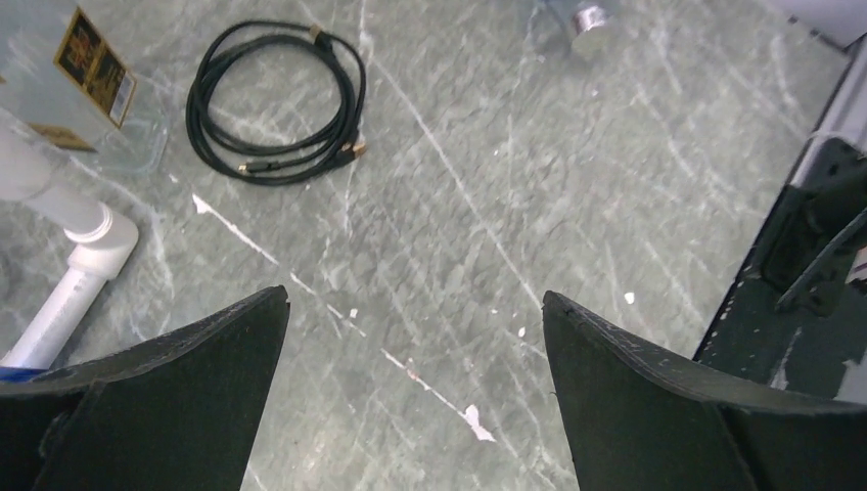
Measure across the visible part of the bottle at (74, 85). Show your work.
Physical size ≈ 7.8 cm
Edges: (30, 126), (113, 51)
Size in the image = √((113 - 30)² + (126 - 51)²) = 112 px
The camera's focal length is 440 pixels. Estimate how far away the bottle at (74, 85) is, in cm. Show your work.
Distance = focal length · physical size / size in the image = 440 · 7.8 / 112 = 30.6 cm
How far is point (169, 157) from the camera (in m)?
0.39
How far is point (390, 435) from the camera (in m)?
0.34
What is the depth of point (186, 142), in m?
0.40
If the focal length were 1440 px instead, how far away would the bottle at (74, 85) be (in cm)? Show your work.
Distance = focal length · physical size / size in the image = 1440 · 7.8 / 112 = 100.3 cm
